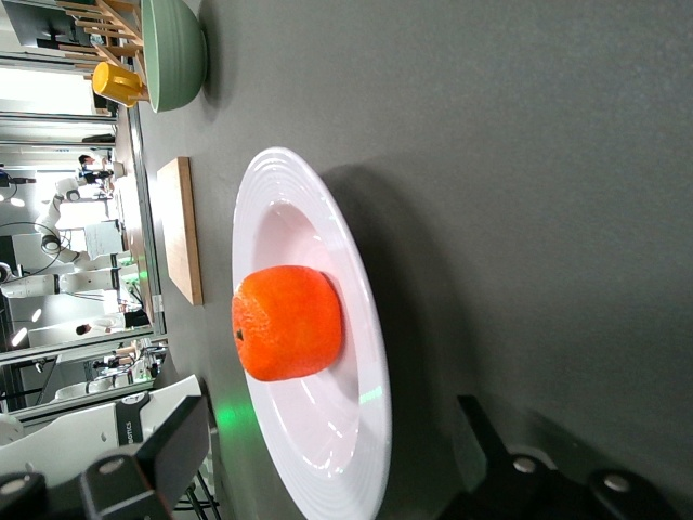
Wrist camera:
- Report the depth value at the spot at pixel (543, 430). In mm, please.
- 138 millimetres
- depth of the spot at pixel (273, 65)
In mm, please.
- 307 millimetres
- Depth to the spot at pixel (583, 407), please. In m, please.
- 0.13 metres
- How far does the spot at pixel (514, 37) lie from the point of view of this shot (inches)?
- 5 inches
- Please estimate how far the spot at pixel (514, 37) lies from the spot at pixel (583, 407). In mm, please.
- 117 millimetres
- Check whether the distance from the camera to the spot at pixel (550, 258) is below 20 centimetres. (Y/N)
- Y
